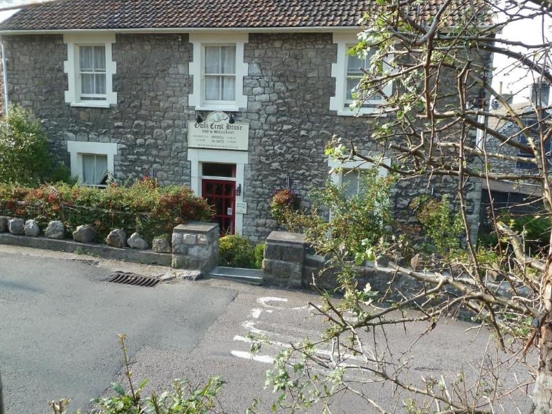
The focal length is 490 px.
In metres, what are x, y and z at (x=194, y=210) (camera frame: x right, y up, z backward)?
(-1.54, -0.06, -9.32)

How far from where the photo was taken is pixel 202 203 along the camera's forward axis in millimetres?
9443

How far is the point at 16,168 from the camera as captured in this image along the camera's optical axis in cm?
1237

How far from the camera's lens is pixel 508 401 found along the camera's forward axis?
4962mm

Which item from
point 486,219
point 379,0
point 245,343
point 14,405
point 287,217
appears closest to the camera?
point 379,0

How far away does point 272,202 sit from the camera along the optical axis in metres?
11.6

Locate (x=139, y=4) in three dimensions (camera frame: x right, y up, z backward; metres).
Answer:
(-3.50, 5.19, -12.63)

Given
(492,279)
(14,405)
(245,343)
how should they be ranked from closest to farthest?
(492,279), (14,405), (245,343)

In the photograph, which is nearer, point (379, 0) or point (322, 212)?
point (379, 0)

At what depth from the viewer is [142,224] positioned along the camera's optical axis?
9342 mm

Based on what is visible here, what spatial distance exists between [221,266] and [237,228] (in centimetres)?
306

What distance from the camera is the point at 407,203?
11094 millimetres

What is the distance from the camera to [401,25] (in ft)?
11.6

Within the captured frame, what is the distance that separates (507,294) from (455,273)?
694mm

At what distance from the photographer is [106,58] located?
12.6 metres

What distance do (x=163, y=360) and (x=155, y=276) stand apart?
2968 mm

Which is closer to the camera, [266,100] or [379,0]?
[379,0]

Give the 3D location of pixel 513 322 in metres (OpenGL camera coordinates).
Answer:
(1.58, -0.77, -3.24)

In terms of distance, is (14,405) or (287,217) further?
(287,217)

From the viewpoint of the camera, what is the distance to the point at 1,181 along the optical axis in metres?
12.2

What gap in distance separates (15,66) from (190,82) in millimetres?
5152

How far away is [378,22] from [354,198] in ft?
17.8

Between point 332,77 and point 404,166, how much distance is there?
7313mm
